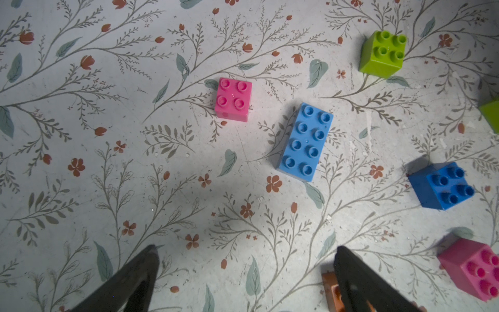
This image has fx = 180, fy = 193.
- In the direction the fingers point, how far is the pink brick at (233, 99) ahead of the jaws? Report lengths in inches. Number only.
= 4.2
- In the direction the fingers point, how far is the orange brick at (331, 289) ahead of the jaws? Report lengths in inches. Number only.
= 0.8
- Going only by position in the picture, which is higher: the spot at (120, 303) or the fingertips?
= the fingertips
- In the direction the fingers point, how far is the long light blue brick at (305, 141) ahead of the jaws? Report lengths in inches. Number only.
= 3.4
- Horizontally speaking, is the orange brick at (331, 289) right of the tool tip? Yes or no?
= yes
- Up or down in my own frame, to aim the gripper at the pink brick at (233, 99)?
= up
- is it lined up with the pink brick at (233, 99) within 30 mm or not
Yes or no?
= no
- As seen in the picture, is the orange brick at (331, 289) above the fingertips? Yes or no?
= no
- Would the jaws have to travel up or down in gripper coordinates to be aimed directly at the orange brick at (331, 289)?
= down
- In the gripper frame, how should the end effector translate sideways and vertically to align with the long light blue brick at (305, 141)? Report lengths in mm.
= 51 right, 27 up
